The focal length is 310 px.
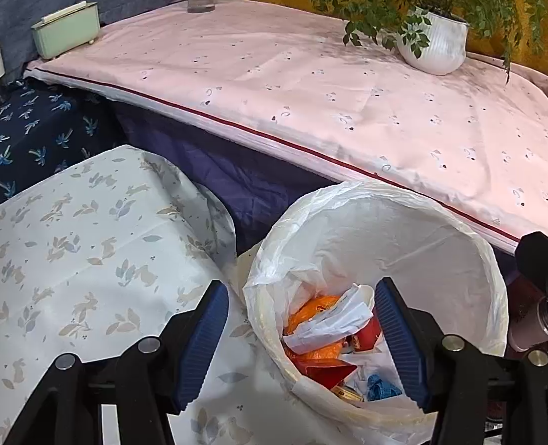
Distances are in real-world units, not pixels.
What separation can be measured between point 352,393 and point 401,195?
0.826ft

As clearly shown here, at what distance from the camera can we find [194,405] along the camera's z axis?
0.194 meters

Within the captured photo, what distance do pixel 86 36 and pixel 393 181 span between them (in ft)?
2.796

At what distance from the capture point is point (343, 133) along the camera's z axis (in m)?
0.351

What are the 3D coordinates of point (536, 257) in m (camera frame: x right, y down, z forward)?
(0.098, 0.015, 0.085)

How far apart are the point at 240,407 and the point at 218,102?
0.356 m

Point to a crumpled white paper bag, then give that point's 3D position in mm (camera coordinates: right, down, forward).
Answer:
(339, 319), at (78, 118, 356)

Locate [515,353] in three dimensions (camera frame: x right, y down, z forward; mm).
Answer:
(492, 287, 451)

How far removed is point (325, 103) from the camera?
16.16 inches

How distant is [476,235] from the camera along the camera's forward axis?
282mm

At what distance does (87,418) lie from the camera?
56 millimetres

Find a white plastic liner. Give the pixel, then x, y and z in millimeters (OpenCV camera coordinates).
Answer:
[419,229], at (172, 9, 338)

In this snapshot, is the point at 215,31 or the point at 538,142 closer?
the point at 538,142

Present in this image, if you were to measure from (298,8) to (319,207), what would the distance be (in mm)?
894

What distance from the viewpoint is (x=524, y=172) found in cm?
34.0

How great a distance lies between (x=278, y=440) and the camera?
0.588 feet

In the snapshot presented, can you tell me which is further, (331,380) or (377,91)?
(377,91)

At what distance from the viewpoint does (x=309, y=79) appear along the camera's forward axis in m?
0.466
